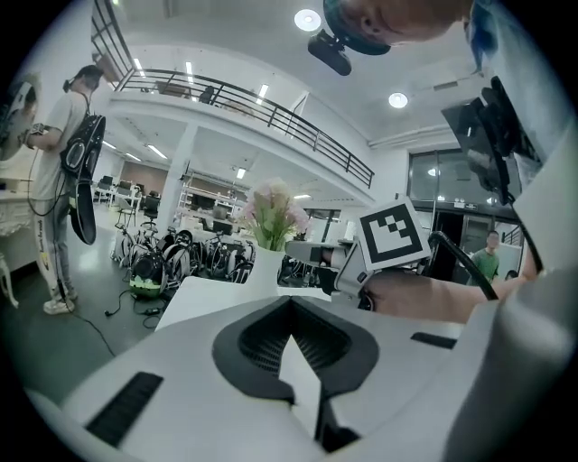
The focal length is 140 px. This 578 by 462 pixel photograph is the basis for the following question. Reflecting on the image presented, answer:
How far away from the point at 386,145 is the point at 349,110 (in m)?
1.778

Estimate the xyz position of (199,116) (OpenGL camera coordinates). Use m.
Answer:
(-1.661, 2.138, -1.832)

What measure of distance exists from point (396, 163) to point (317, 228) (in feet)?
13.994

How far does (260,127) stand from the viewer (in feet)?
7.527

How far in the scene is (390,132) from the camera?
11.344 feet

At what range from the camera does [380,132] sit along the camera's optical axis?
12.231 feet

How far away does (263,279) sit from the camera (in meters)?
0.246

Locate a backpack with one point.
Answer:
(67, 171)

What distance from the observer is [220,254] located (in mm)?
1729

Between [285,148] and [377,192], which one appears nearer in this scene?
[285,148]

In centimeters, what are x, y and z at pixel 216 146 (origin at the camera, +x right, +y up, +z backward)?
(-180.0, 212.0, -288.0)

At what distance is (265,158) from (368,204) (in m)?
3.485

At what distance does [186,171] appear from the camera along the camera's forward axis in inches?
79.99

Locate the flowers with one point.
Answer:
(272, 213)

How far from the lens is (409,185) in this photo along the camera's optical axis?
331.7 centimetres

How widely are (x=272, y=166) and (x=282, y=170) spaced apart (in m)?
0.295

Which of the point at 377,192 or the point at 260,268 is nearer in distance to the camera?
the point at 260,268

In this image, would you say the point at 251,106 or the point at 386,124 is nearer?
the point at 251,106

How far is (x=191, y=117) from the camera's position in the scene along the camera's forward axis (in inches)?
70.13
